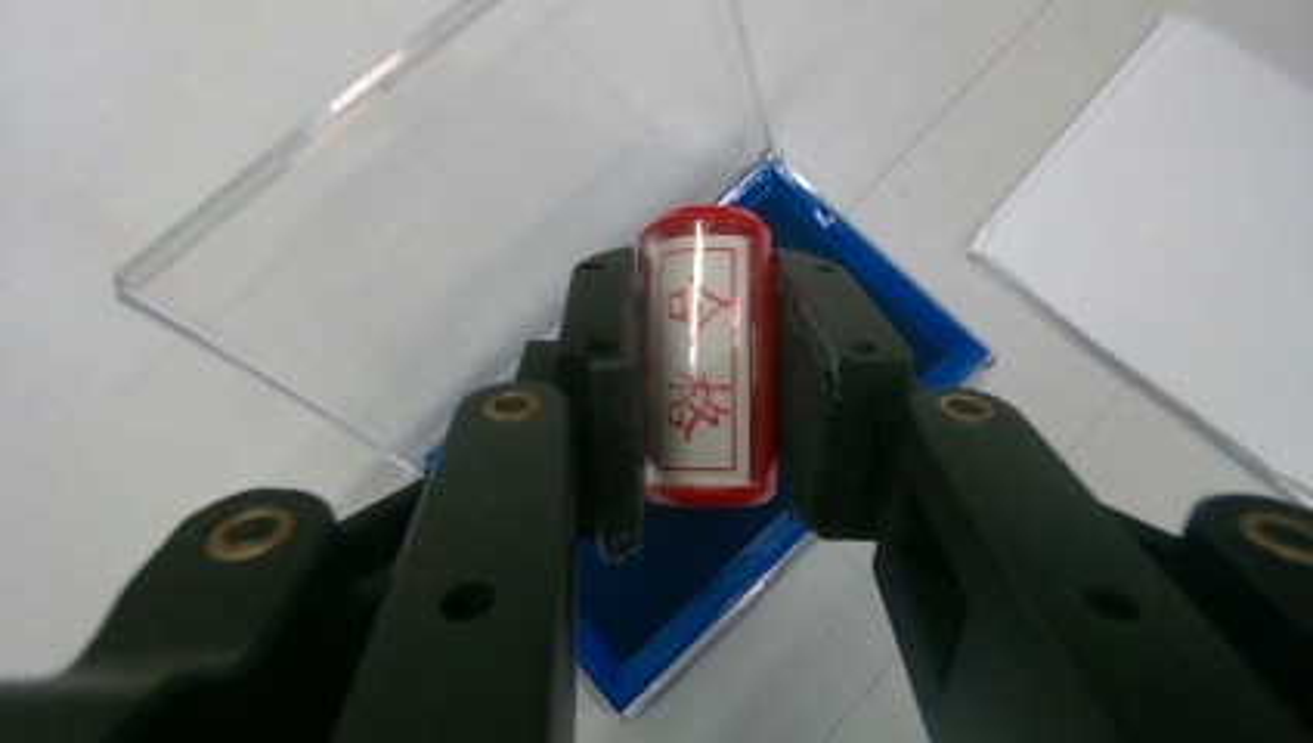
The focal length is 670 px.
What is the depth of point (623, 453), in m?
0.087
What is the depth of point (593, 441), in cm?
8.6
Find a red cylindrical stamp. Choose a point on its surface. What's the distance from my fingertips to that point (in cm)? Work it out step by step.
Where the fingertips would meet: pixel (686, 342), depth ≈ 10.8 cm
Red cylindrical stamp: pixel (704, 261), depth ≈ 10.2 cm
Ahead = object depth − fingertip depth = 10.2 − 10.8 = -0.6 cm
Right of the fingertips ≈ 0.3 cm
Down from the fingertips ≈ -1.2 cm
Straight-line distance = √(ahead² + right² + down²) = √((-0.6)² + 0.3² + (-1.2)²) = 1.4 cm
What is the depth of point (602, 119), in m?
0.219
